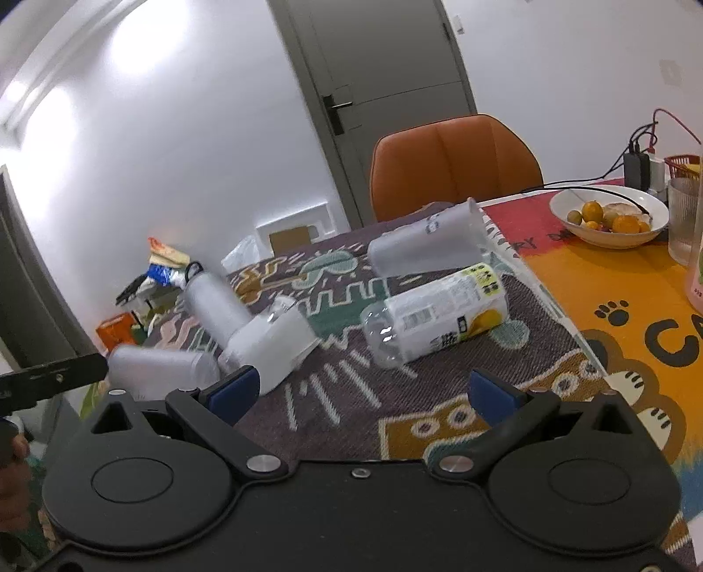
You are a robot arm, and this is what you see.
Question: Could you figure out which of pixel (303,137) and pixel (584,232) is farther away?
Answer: pixel (303,137)

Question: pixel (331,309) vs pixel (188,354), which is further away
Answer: pixel (331,309)

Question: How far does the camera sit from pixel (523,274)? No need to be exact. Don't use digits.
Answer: thirty-three centimetres

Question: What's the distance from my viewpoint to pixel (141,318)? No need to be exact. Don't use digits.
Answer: one hundred ninety-three centimetres

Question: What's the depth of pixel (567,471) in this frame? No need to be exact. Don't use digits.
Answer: five centimetres

